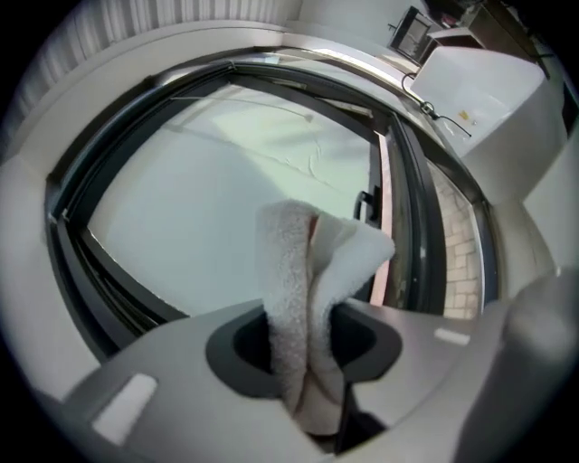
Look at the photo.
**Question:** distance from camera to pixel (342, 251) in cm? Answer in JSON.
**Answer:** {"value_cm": 9.4}

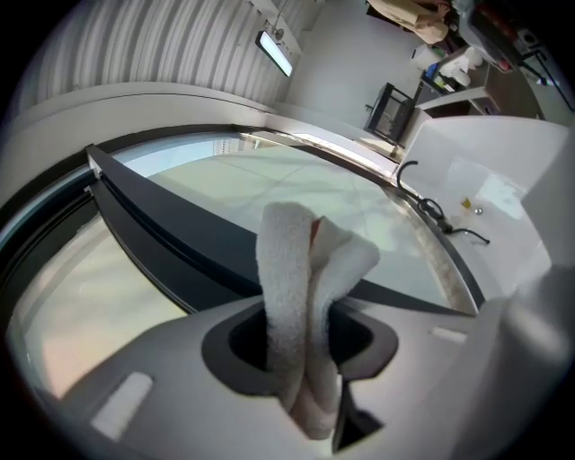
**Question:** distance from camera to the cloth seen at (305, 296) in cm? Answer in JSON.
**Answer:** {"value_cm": 7.6}

